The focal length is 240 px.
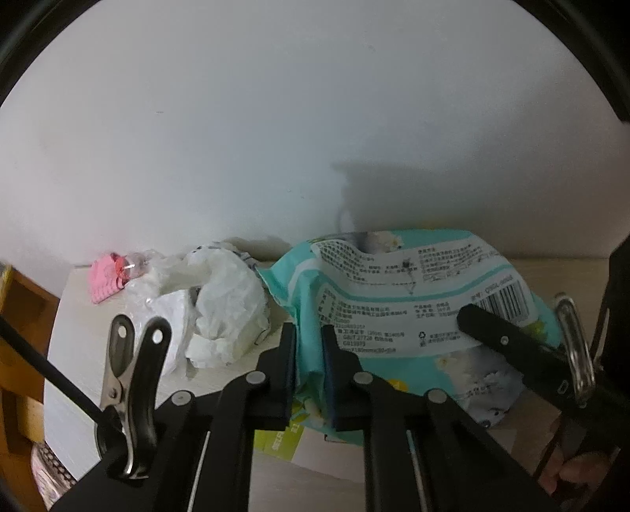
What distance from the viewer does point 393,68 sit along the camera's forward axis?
10.0 cm

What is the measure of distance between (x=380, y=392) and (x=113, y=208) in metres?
0.30

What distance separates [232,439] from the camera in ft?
0.17

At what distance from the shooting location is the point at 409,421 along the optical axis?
0.06 metres

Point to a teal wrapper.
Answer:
(398, 299)

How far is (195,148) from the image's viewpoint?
0.15 m

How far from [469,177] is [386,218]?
8.9 centimetres

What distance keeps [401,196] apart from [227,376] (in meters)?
0.22

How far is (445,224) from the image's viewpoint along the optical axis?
0.690ft

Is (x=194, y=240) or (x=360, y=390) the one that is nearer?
(x=360, y=390)

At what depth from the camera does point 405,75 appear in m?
0.10

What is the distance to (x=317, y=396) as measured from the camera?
101 millimetres

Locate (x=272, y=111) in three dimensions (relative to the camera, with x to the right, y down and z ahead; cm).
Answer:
(-2.2, -10.2, 13.2)

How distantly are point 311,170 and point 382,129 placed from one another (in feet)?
0.20

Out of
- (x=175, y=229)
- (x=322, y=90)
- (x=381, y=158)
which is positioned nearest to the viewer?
(x=322, y=90)

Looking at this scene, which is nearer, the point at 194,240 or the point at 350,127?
the point at 350,127

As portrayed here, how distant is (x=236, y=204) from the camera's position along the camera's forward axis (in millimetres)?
208

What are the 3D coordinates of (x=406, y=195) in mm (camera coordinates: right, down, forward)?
(85, -62, 187)
